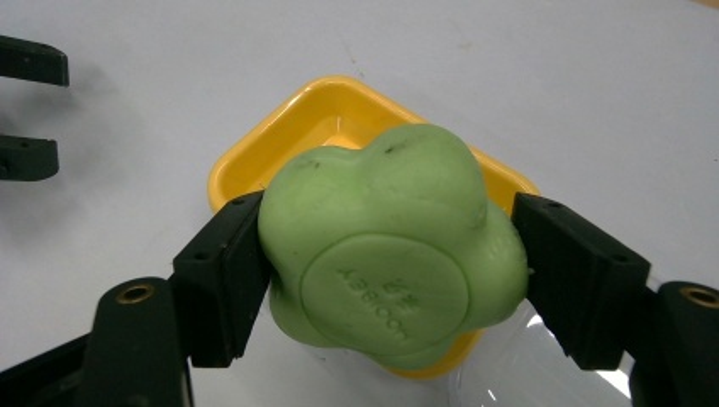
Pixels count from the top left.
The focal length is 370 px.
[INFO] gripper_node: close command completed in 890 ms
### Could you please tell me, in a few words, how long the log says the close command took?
890 ms

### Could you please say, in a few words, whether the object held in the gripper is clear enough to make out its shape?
Yes, its shape is clear.

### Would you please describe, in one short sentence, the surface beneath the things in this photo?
It is a plain, pale grey-white surface.

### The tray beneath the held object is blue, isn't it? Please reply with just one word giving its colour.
Yellow

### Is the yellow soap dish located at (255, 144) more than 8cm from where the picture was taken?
Yes.

